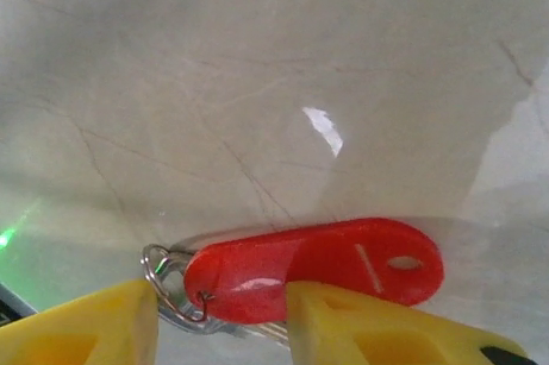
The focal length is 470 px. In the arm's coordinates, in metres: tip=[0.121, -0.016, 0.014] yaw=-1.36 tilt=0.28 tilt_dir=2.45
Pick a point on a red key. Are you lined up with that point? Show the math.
Red key: at (316, 266)
Spot straight below the gripper: (225, 292)
Error right in the picture ≈ 0.016 m
Error up in the picture ≈ 0.012 m
Picture right, in the arm's axes = (cos(yaw), sin(yaw)) = (cos(-1.36), sin(-1.36)) = (0.209, -0.978)
Picture up, in the arm's axes = (-sin(yaw), cos(yaw)) = (0.978, 0.209)
Move = error right · picture right + error up · picture up = 0.016 · (0.209, -0.978) + 0.012 · (0.978, 0.209) = (0.015, -0.013) m
Goal = tip + move = (0.121, -0.016) + (0.015, -0.013) = (0.136, -0.029) m
Length of the move = √(0.015² + (-0.013)²) = 0.01985 m
Lined up (within 0.02 m)? 0.01985 < 0.02, so yes
